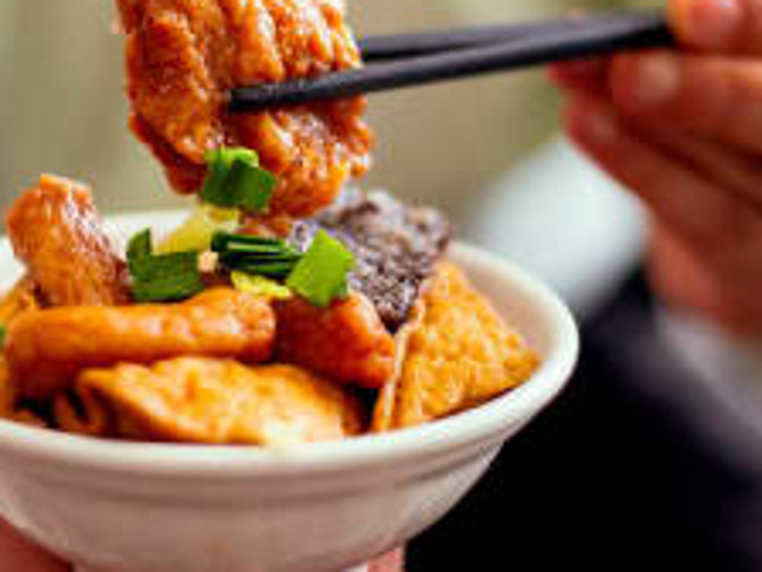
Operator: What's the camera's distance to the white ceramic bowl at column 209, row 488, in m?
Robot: approximately 0.297 m
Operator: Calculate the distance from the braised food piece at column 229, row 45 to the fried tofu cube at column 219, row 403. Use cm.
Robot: approximately 7.4 cm
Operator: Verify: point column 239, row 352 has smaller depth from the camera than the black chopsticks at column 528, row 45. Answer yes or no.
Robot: yes
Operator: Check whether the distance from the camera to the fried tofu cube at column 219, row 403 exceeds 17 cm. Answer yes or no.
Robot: yes
